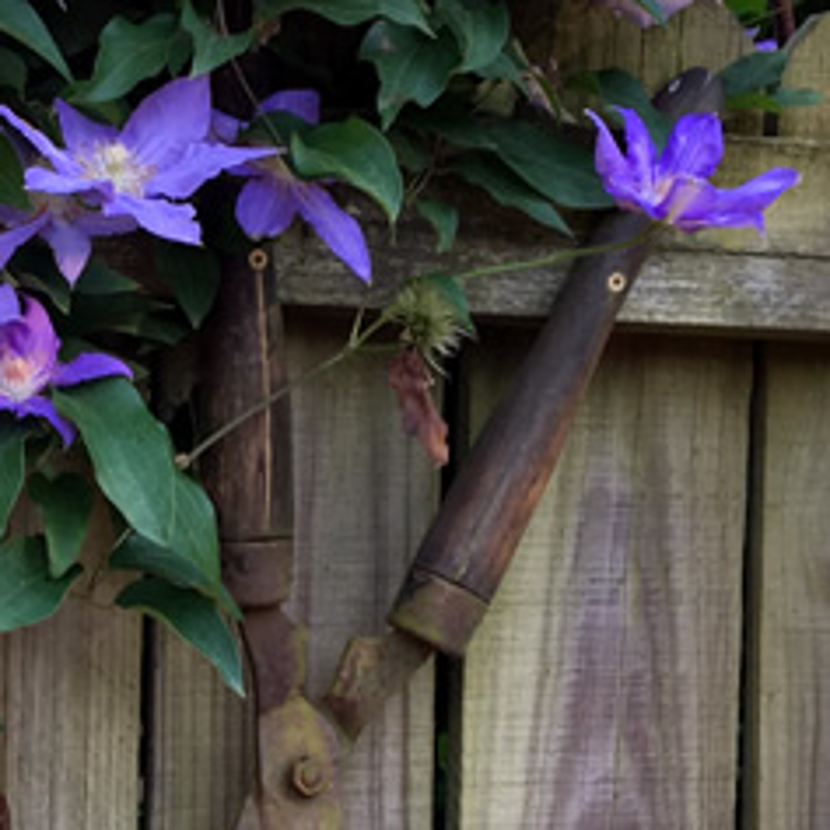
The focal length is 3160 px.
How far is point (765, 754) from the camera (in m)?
1.548
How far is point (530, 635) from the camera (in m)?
1.506
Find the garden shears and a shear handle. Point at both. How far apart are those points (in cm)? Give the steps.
Garden shears: at (313, 733), depth: about 138.0 cm
Shear handle: at (530, 425), depth: about 141.8 cm
Difference across the image: about 16.9 cm
Depth difference = 141.8 - 138.0 = 3.8 cm
Straight-line distance = sqrt(difference across the image^2 + depth difference^2) = sqrt(16.9^2 + 3.8^2) = 17.3 cm
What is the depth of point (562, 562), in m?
1.509
